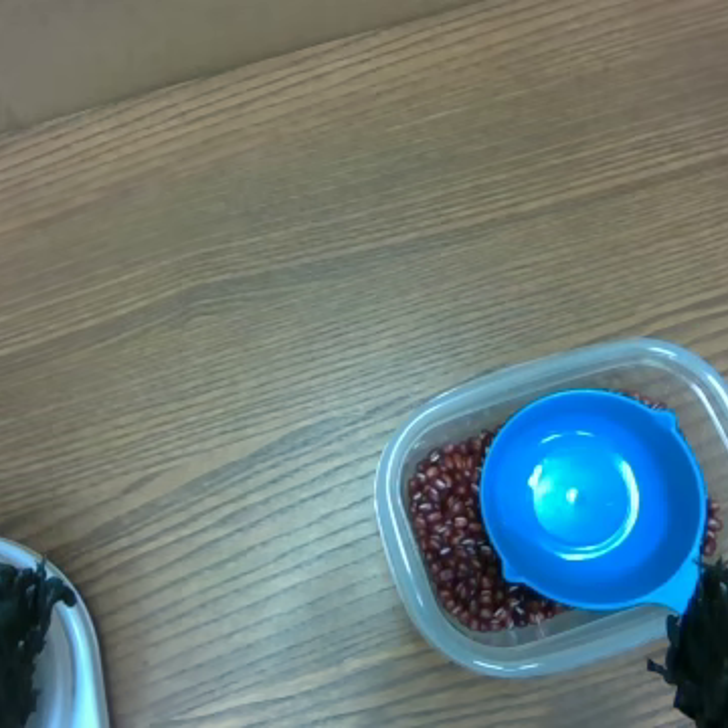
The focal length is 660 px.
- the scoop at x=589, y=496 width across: 3.5 inches
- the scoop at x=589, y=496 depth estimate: 11.4 inches
